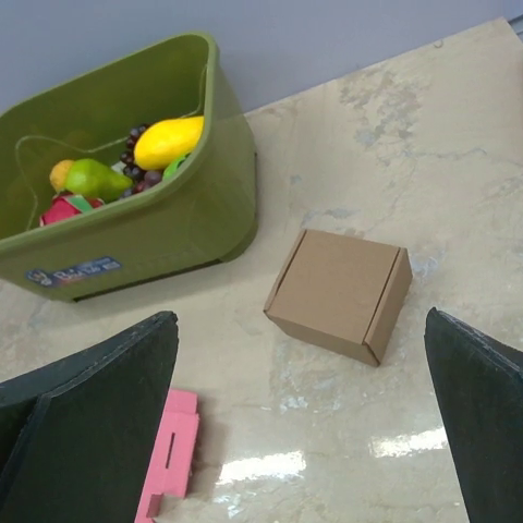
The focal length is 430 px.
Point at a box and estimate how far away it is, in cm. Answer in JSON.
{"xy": [339, 293], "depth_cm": 40.1}
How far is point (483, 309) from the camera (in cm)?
40.9
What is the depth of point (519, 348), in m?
0.38
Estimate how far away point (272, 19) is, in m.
0.58
